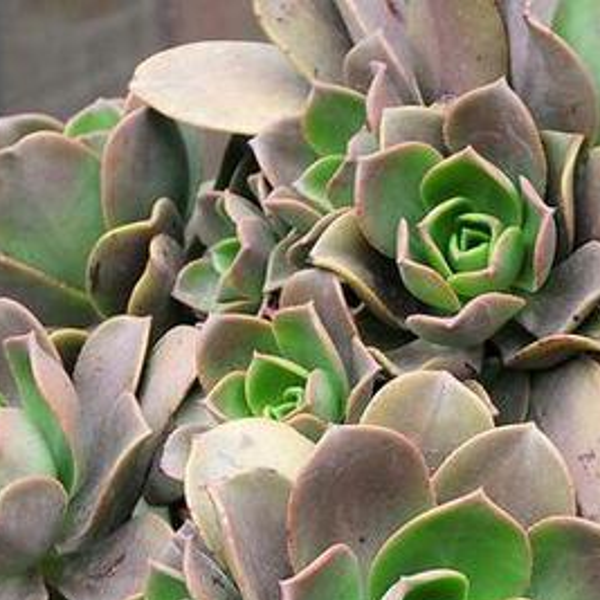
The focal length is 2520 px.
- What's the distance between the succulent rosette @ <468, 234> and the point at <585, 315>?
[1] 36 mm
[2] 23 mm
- 1
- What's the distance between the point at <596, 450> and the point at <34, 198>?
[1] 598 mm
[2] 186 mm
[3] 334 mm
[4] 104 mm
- 2
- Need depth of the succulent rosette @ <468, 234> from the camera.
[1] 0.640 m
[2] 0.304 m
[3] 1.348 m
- 1
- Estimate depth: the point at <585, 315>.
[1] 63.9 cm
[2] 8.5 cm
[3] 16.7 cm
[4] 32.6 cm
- 1
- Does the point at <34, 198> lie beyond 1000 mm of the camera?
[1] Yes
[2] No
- 2
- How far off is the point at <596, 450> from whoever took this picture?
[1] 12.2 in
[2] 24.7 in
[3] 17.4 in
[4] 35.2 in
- 2
